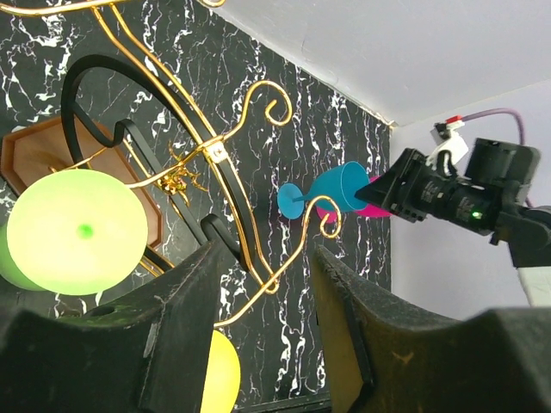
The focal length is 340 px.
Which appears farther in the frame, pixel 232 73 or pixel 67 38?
pixel 232 73

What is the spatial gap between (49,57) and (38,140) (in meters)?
0.124

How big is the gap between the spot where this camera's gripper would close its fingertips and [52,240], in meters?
0.124

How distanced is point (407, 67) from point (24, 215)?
842mm

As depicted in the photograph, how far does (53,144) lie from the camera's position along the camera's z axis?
41.6cm

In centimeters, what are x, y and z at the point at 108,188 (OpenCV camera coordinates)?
(-10.1, -1.2, 21.0)

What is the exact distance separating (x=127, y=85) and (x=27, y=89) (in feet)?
0.429

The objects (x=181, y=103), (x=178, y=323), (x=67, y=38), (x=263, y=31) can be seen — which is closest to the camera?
(x=178, y=323)

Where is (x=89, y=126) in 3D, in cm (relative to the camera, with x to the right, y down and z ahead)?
(-18.4, -8.4, 34.1)

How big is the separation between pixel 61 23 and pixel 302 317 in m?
0.629

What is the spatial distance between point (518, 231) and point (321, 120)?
0.514m

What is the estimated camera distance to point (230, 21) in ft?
2.165

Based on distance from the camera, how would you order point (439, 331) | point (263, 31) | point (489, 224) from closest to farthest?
point (439, 331)
point (489, 224)
point (263, 31)

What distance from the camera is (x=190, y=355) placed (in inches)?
3.79

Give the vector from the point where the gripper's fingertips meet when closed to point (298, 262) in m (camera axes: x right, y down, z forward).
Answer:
(0.061, 0.091, 0.539)

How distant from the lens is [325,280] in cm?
11.0

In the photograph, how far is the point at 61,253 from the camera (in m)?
0.187

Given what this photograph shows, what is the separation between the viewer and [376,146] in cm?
95.1

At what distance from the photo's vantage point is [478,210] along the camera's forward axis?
419mm

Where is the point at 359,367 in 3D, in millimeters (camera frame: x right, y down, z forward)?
(18, 33, 68)

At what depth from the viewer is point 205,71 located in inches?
23.77

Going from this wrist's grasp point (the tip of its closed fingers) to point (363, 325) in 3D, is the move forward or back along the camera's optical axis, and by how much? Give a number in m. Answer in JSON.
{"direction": "back", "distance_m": 0.081}

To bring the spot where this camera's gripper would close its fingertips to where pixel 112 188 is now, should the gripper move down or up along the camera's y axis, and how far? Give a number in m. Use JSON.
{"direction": "up", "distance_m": 0.032}

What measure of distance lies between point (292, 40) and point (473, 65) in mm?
429

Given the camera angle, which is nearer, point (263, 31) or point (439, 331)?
point (439, 331)

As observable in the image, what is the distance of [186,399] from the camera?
9.2 cm

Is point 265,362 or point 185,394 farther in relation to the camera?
point 265,362
